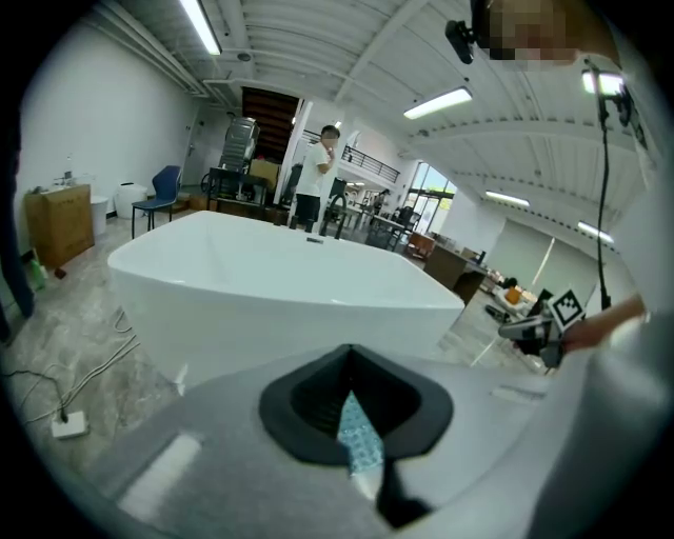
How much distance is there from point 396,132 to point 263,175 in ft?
10.160

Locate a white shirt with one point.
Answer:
(313, 178)

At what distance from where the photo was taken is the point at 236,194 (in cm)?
256.6

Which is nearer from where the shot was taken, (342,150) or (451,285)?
(451,285)

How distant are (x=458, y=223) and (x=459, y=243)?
814 millimetres

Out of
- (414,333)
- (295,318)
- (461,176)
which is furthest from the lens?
(461,176)

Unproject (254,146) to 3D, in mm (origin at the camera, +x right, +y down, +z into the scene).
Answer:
(-1997, -2657, 2689)

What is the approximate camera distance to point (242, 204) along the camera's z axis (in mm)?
2672

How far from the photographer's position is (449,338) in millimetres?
1424

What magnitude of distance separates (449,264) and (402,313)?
1.473m

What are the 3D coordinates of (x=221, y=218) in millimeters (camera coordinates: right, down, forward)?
(-748, -301, 793)

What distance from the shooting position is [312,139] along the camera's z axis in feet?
22.012

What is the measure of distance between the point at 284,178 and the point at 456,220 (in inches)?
244.37

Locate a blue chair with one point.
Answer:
[160, 192]

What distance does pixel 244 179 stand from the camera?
2.185 meters

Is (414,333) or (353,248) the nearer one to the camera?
(414,333)

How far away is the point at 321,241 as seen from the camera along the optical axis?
3.376ft

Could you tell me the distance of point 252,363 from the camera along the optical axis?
450 mm

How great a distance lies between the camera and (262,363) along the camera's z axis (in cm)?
46.2
